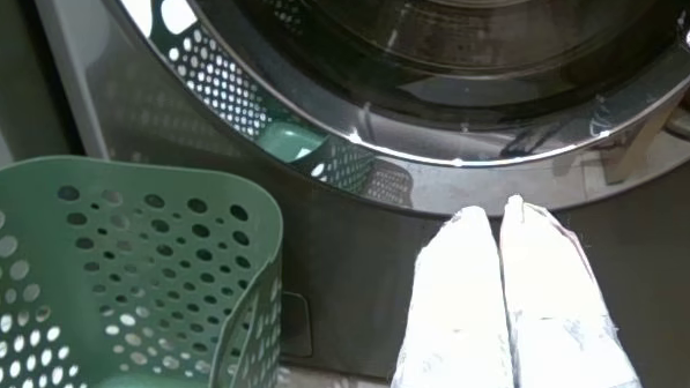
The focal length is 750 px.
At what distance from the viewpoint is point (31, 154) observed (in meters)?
0.794

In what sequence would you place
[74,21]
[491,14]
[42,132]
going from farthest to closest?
[42,132]
[74,21]
[491,14]

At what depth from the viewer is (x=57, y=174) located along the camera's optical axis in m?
0.708

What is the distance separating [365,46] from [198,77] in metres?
0.141

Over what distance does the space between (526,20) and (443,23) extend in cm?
6.0

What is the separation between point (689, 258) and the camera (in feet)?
2.182

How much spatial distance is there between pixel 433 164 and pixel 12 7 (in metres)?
0.391

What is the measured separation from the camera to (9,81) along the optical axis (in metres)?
0.739

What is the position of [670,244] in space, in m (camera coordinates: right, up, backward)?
(0.300, -0.045, -0.658)

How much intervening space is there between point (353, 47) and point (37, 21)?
305 millimetres

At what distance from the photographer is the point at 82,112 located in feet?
2.379

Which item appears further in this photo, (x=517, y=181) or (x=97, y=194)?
(x=97, y=194)

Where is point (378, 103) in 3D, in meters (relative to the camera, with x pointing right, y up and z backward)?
(0.029, 0.072, -0.613)

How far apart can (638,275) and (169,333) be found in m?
0.493

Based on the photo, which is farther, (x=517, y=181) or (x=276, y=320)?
(x=276, y=320)

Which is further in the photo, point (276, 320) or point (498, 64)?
point (276, 320)

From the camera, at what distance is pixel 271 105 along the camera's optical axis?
0.624 metres

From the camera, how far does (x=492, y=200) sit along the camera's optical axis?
62.8cm

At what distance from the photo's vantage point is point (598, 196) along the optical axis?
600mm

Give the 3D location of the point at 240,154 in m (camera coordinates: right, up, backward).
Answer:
(-0.089, 0.034, -0.687)

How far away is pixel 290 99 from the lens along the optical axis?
0.612m

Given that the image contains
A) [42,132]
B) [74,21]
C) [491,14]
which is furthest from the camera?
[42,132]

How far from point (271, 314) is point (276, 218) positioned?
84 millimetres
